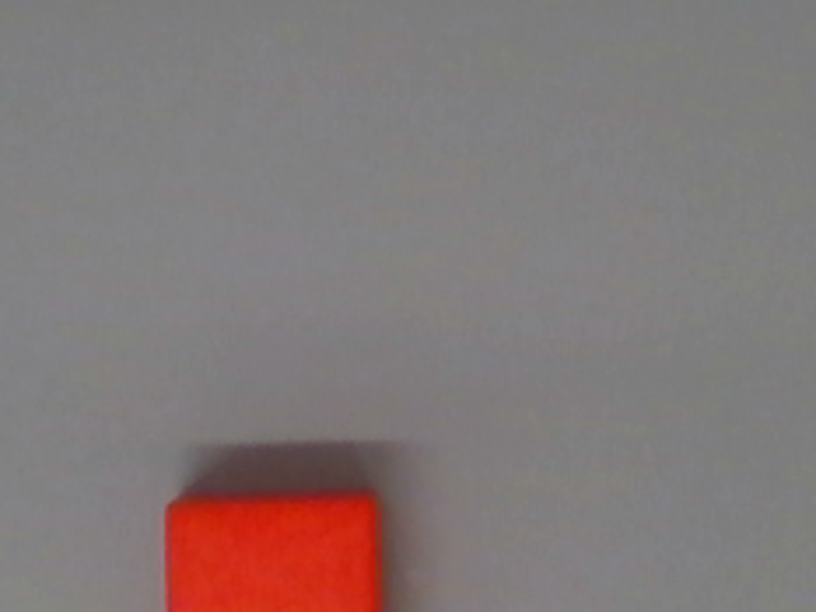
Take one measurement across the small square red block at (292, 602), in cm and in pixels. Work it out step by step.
Real size ≈ 4.3 cm
Edge pixels: (170, 605), (376, 600)
Size in the image = √((376 − 170)² + (605 − 600)²) = 206 px
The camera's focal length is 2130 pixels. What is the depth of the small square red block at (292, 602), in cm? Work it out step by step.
Distance = focal length × real size ÷ size in the image = 2130 × 4.3 ÷ 206 = 44.5 cm
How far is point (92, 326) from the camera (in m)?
0.47
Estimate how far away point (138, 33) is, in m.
0.47
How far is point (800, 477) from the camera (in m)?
0.46
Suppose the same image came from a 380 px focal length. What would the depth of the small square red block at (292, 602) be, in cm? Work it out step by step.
Distance = focal length × real size ÷ size in the image = 380 × 4.3 ÷ 206 = 7.9 cm
